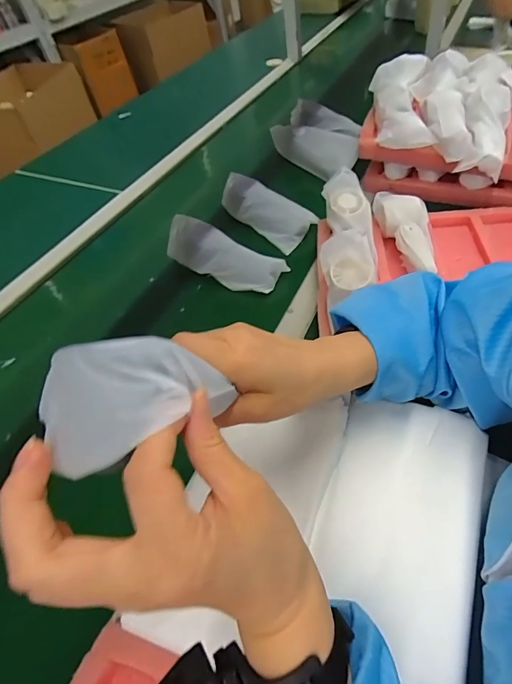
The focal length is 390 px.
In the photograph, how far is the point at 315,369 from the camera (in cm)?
28.8

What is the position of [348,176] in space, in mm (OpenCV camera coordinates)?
(149, -259, 581)

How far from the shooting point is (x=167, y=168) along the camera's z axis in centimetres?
83.8

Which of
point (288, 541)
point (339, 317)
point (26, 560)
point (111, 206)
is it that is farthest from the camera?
point (111, 206)

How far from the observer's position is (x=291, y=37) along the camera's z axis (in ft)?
3.719

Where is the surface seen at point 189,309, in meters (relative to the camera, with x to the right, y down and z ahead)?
(-0.090, -0.051, 0.601)

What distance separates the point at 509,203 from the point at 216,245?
1.621 ft

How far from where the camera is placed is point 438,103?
23.48 inches

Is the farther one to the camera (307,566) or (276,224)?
(276,224)

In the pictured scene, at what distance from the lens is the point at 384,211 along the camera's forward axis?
55.1cm

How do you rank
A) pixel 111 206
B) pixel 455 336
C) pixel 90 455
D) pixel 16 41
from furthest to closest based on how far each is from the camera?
pixel 16 41 → pixel 111 206 → pixel 455 336 → pixel 90 455

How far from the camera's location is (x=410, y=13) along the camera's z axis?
1304mm

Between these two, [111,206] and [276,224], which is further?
[111,206]

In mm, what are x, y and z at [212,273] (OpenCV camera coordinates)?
(-58, -106, 605)

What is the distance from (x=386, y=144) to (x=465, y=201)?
0.175m

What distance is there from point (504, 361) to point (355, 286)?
0.707ft

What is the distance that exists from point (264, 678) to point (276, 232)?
57.1 centimetres

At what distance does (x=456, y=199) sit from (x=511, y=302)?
0.455 m

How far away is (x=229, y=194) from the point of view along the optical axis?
66.7cm

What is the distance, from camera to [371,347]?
31.9 centimetres

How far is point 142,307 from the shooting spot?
58.2 cm

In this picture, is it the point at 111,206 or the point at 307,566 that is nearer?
the point at 307,566

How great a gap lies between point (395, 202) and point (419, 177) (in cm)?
16.1
